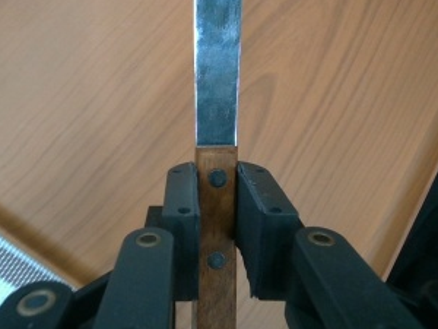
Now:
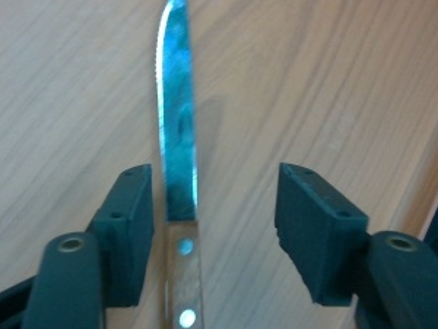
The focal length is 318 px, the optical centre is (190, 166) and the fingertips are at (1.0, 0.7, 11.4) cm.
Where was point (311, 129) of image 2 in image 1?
[340, 104]
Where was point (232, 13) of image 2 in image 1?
[281, 11]
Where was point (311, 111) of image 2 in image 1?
[340, 90]
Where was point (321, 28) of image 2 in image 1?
[349, 25]
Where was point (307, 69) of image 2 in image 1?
[338, 57]
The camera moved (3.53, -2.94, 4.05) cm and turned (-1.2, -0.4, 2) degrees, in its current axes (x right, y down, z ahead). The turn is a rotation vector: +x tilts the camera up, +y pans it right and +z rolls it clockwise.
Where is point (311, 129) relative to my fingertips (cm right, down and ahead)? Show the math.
In image 1: (340, 104)
Lens distortion: small
Without the rotation = (340, 104) rotated by (1.2, 0.4, -2) degrees = (341, 92)
Parallax in y = 92 - 129 = -37 px
Pixels from centre = 92 - 166 = -74 px
Depth = (focal length * move down - pixels from centre * move ahead) / parallax = (318 * (-2.94) - (-74) * 4.05) / (-37) = (-934.92 - (-299.7)) / (-37) = -635.22 / (-37) = 17.2 cm
Right of the camera = (x - centre x) * depth / focal length = (311 - 190) * 17.2 / 318 = 6.5 cm
Down from the camera = (y - centre y) * depth / focal length = (129 - 166) * 17.2 / 318 = -2.0 cm
From the fingertips = (right, down, depth) - fingertips = (6.5, -2.0, 17.2) - (1.0, 0.7, 11.4) = (5.5, -2.7, 5.8) cm
Between the fingers? no
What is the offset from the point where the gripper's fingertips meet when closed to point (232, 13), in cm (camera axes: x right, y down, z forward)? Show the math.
In image 1: (281, 11)
Lens distortion: small
Without the rotation = (281, 11) rotated by (1.2, 0.4, -2) degrees = (279, -1)
Parallax in x = 279 - 232 = 47 px
Pixels from centre = 279 - 190 = 89 px
Depth = (focal length * move right - pixels from centre * move ahead) / parallax = (318 * 3.53 - 89 * 4.05) / 47 = (1122.54 - 360.45) / 47 = 762.09 / 47 = 16.2 cm
Right of the camera = (x - centre x) * depth / focal length = (232 - 190) * 16.2 / 318 = 2.1 cm
Down from the camera = (y - centre y) * depth / focal length = (13 - 166) * 16.2 / 318 = -7.8 cm
From the fingertips = (right, down, depth) - fingertips = (2.1, -7.8, 16.2) - (1.0, 0.7, 11.4) = (1.1, -8.5, 4.8) cm
Between the fingers? no
